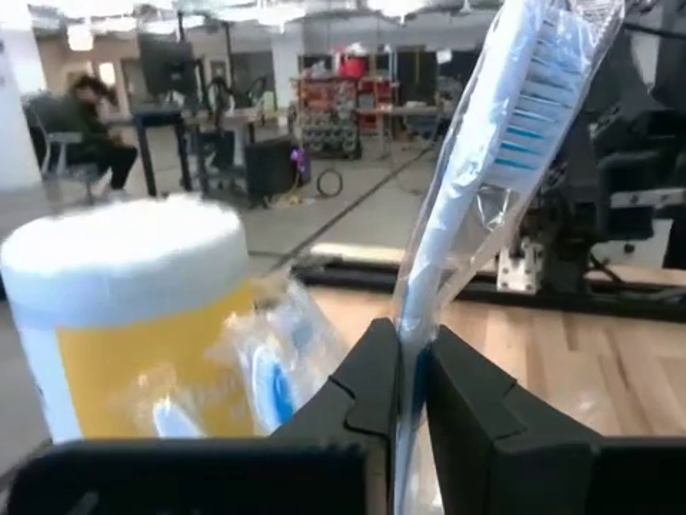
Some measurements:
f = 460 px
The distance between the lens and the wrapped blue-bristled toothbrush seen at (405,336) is 95 mm.
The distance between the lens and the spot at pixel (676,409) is 398 mm.
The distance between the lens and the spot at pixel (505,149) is 91 mm.
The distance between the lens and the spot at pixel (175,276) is 193 mm.
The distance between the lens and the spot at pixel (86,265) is 188 mm.
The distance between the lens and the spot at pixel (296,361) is 235 mm.
